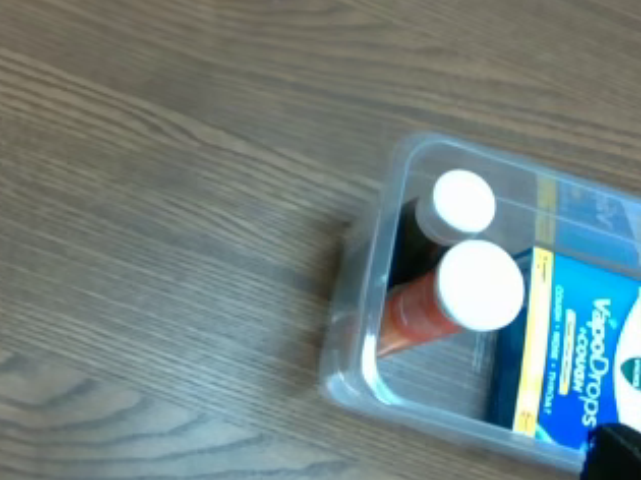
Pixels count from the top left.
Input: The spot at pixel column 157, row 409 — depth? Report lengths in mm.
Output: 338 mm
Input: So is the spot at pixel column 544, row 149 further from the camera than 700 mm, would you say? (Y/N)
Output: N
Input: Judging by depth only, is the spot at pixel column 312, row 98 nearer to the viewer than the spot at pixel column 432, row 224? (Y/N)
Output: N
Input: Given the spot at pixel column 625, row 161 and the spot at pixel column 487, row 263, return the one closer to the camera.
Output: the spot at pixel column 487, row 263
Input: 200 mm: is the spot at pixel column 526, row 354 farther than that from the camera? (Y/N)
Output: Y
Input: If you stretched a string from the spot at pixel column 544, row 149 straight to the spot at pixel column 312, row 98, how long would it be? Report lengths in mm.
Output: 165 mm
